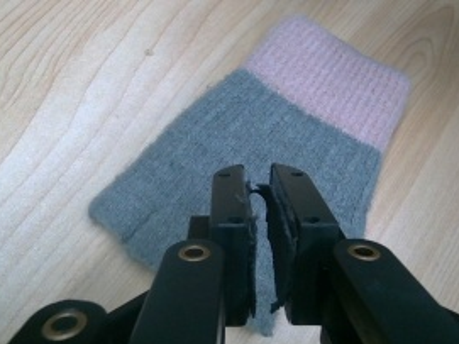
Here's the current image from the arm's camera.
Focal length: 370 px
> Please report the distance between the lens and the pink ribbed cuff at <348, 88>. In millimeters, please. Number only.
207
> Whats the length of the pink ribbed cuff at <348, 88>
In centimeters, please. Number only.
8.7
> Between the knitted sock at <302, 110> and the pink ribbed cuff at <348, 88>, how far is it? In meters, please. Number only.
0.034
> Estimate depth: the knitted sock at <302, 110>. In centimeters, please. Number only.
19.5
